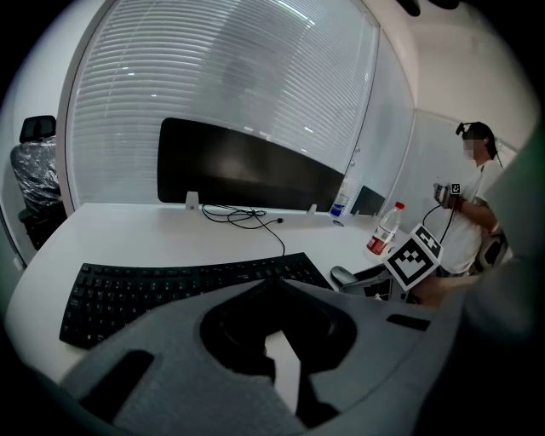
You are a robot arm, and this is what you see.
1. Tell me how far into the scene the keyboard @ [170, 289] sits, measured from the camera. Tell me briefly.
The depth is 13.1 centimeters.
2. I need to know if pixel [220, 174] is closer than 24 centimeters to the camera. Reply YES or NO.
NO
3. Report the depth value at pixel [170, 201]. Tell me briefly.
Looks like 32.1 centimeters.
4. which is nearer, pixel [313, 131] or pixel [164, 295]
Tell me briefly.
Pixel [164, 295].
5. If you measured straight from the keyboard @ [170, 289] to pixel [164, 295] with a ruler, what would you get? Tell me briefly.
About 1.1 centimeters apart.
